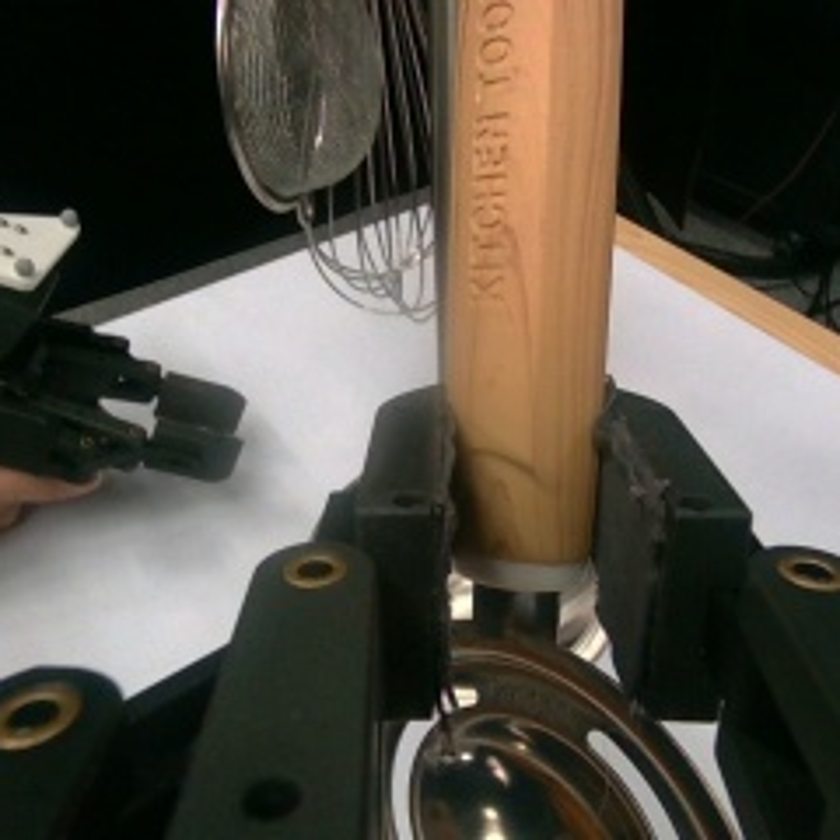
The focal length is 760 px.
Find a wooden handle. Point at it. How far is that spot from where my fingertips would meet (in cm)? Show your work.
Where the fingertips would meet: at (503, 463), depth ≈ 11.2 cm
Wooden handle: at (533, 106), depth ≈ 9.0 cm
Ahead = object depth − fingertip depth = 9.0 − 11.2 = -2.2 cm
Right of the fingertips ≈ 0.2 cm
Down from the fingertips ≈ -4.4 cm
Distance = √(ahead² + right² + down²) = √((-2.2)² + 0.2² + (-4.4)²) = 4.9 cm
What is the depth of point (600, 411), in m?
0.099
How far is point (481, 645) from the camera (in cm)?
9.4
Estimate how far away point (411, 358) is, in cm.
46.6
